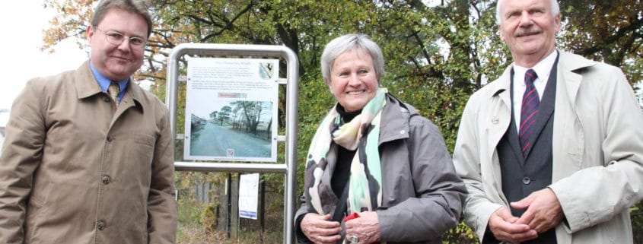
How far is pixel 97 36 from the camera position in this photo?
2.46m

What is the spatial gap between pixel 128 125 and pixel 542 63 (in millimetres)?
1923

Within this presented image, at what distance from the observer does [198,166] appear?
3.13m

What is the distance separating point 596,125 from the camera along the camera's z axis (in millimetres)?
2230

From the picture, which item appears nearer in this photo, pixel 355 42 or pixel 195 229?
pixel 355 42

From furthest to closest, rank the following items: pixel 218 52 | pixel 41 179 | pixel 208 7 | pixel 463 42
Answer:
pixel 208 7
pixel 463 42
pixel 218 52
pixel 41 179

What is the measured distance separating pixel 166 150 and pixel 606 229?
2009mm

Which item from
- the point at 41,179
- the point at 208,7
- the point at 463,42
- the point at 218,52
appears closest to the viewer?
the point at 41,179

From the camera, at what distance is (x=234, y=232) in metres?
11.9

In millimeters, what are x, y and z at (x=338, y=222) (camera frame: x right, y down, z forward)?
(73, 436, 2311)

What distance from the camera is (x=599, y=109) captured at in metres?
2.25

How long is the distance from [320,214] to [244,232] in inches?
385

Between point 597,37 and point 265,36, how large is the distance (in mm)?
6538

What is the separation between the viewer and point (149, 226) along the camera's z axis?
8.39ft

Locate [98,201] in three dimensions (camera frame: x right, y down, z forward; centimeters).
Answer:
(-95, 34, 228)

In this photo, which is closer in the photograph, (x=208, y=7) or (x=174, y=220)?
(x=174, y=220)

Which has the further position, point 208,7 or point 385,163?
point 208,7

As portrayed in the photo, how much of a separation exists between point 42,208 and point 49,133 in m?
0.32

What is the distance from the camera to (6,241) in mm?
2125

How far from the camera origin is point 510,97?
2.50 meters

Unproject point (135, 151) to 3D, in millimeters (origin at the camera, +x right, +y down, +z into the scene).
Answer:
(-838, 133, 2395)

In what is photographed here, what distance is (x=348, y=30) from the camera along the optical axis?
9.26 m

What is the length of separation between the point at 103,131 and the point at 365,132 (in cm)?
115
